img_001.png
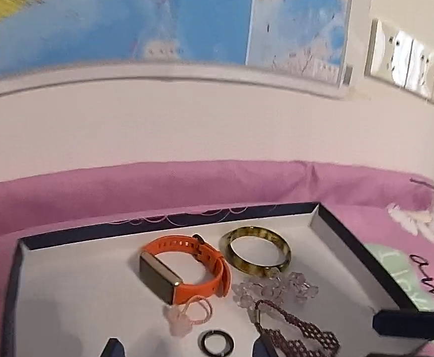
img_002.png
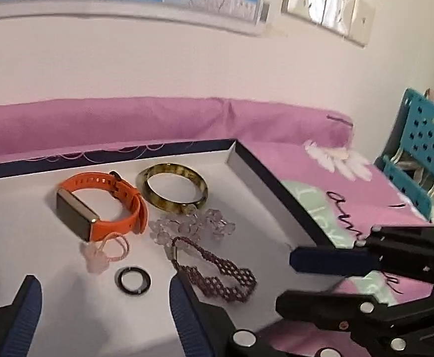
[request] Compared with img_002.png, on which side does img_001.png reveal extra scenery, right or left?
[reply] left
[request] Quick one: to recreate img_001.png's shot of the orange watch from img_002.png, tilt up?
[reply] yes
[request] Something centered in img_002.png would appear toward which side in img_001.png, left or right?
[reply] right
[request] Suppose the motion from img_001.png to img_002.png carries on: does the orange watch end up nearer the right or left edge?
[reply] left
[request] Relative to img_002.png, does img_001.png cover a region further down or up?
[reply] up
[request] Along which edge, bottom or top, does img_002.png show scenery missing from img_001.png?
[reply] bottom
